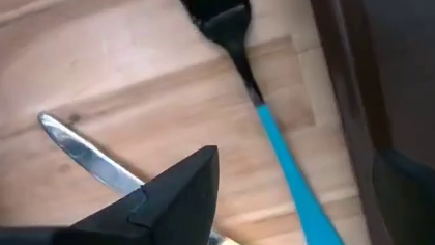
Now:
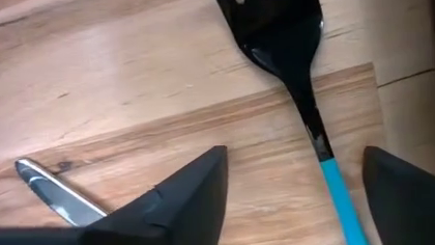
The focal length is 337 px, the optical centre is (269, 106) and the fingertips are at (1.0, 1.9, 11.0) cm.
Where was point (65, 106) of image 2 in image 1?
[75, 73]
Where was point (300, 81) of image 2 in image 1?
[238, 51]
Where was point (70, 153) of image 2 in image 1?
[80, 108]
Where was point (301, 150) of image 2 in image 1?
[245, 102]
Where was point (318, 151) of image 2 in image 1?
[255, 103]
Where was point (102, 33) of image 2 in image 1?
[100, 18]
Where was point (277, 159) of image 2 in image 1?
[229, 110]
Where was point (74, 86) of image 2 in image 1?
[81, 58]
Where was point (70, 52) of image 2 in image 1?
[79, 32]
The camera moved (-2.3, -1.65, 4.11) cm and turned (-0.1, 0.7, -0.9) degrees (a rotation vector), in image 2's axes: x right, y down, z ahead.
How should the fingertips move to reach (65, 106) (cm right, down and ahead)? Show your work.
Same point in image 1: (75, 73)
Lens distortion: small
Corrected for the turn = (75, 73) rotated by (0.1, -0.7, 0.9) degrees = (70, 69)
Parallax in y = 69 - 106 = -37 px
Pixels from centre = 69 - 106 = -37 px
Depth = (focal length · move down - pixels from centre · move ahead) / parallax = (337 · (-1.65) - (-37) · 4.11) / (-37) = (-556.05 - (-152.07)) / (-37) = -403.98 / (-37) = 10.9 cm
Right of the camera = (x - centre x) · depth / focal length = (65 - 269) · 10.9 / 337 = -6.6 cm
Down from the camera = (y - centre y) · depth / focal length = (106 - 106) · 10.9 / 337 = 0.0 cm
From the fingertips = (right, down, depth) - fingertips = (-6.6, 0.0, 10.9) - (1.0, 1.9, 11.0) = (-7.6, -1.9, -0.1) cm
Would the fingertips close on that exact spot? no
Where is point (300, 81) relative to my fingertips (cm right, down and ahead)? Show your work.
Same point in image 1: (238, 51)
Lens distortion: small
Corrected for the turn = (238, 51) rotated by (0.1, -0.7, 0.9) degrees = (235, 50)
Parallax in x = 235 - 300 = -65 px
Pixels from centre = 235 - 269 = -34 px
Depth = (focal length · move right - pixels from centre · move ahead) / parallax = (337 · (-2.3) - (-34) · 4.11) / (-65) = (-775.1 - (-139.74)) / (-65) = -635.36 / (-65) = 9.8 cm
Right of the camera = (x - centre x) · depth / focal length = (300 - 269) · 9.8 / 337 = 0.9 cm
Down from the camera = (y - centre y) · depth / focal length = (81 - 106) · 9.8 / 337 = -0.7 cm
From the fingertips = (right, down, depth) - fingertips = (0.9, -0.7, 9.8) - (1.0, 1.9, 11.0) = (-0.1, -2.6, -1.2) cm
Would the fingertips close on that exact spot? no
